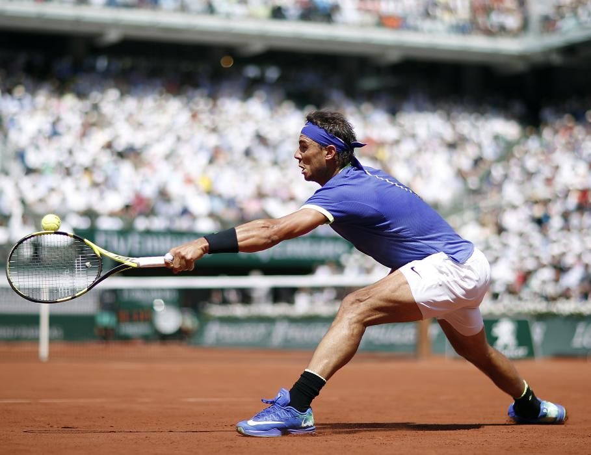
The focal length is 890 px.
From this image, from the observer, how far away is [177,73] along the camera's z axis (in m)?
27.2

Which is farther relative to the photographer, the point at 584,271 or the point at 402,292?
the point at 584,271

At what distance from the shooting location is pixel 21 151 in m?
21.1

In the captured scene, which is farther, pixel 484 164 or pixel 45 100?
pixel 484 164

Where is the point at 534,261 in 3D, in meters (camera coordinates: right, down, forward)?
(5.85, 0.84, 21.91)

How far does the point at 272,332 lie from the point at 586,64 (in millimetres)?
18599

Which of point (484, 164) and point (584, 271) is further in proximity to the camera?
point (484, 164)

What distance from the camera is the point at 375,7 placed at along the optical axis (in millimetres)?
28141

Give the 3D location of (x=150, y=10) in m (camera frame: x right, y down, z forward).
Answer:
(-4.18, -6.26, 25.75)

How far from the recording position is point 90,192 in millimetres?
20844

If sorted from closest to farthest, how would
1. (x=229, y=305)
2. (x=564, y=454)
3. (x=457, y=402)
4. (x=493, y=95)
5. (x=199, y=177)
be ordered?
(x=564, y=454) < (x=457, y=402) < (x=229, y=305) < (x=199, y=177) < (x=493, y=95)

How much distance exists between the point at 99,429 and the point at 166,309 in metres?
11.2

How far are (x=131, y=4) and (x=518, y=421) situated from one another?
2127 cm

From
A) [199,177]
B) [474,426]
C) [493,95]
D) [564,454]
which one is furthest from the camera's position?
[493,95]

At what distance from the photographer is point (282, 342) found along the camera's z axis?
1786cm

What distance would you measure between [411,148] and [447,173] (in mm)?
1329

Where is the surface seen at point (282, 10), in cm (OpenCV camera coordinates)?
(-39, -657, 2709)

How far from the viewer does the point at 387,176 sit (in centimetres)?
620

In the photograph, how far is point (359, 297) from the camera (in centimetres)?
579

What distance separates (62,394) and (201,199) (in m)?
12.8

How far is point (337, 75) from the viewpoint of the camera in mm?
30438

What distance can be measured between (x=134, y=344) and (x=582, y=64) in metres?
20.8

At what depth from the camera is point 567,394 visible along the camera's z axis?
31.4 ft
